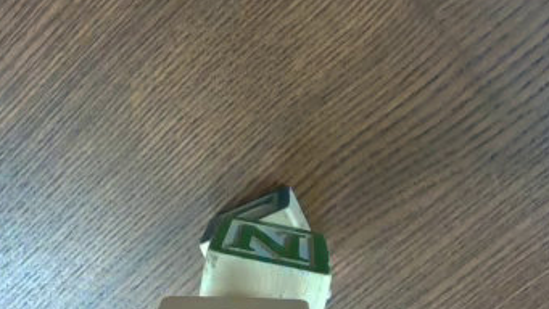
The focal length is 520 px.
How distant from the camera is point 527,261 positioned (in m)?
0.18

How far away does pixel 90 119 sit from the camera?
17.9 centimetres

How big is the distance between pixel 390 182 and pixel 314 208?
1.05 inches

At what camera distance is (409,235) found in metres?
0.18

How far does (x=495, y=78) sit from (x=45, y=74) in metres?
0.15

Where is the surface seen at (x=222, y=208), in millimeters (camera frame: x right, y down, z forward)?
(-18, 19, 183)

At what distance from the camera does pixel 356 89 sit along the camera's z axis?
17.5cm

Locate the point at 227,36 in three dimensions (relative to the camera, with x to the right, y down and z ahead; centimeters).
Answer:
(-1.6, -3.9, 17.3)

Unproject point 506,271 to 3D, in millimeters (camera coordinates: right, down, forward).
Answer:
(78, 40, 184)

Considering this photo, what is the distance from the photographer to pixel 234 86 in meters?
0.18

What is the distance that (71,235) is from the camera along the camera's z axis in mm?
186

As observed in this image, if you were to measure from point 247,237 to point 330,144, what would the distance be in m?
0.06

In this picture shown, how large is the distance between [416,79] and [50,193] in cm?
13.3

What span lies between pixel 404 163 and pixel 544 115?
0.151ft

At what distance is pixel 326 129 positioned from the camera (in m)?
0.18

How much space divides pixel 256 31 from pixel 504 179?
9.5cm

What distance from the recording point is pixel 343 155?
179 mm

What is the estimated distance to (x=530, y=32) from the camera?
6.73 inches
